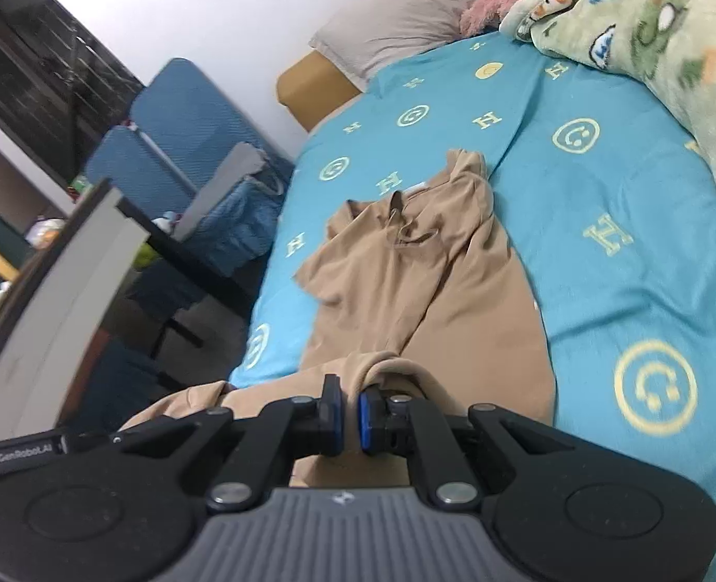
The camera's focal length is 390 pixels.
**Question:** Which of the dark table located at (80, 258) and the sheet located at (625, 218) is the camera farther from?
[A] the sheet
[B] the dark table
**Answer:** B

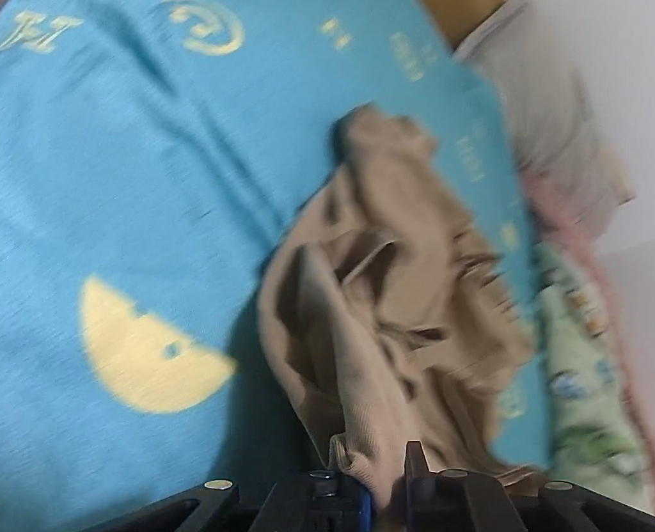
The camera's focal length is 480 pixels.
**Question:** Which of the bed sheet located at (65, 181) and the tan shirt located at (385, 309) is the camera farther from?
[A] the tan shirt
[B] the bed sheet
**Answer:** A

